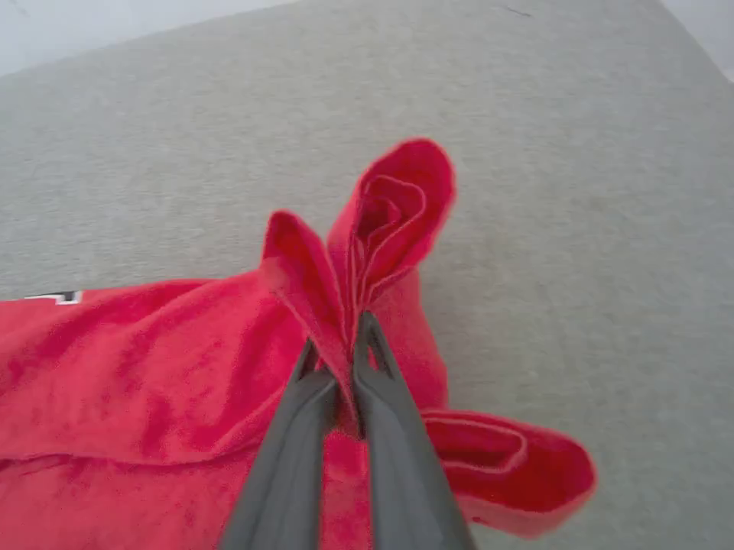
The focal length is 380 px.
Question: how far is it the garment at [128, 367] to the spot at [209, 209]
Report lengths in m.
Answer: Roughly 0.094m in a straight line.

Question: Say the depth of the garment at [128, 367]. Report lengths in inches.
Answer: It's about 6.1in away.

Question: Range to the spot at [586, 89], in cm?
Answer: The spot at [586, 89] sits about 23.3cm away.

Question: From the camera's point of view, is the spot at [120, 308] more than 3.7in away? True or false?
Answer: True

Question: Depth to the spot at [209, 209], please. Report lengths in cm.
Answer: Around 20.9cm.

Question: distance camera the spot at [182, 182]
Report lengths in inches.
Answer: Maybe 8.6in.

